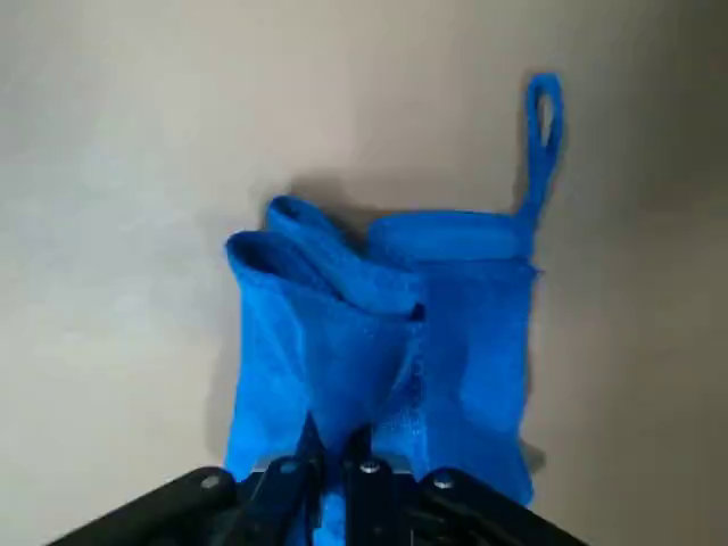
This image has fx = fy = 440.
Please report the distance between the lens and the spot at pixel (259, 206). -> 6.1 inches
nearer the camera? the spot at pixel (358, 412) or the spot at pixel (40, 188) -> The spot at pixel (358, 412)
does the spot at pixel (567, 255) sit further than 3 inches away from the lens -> Yes
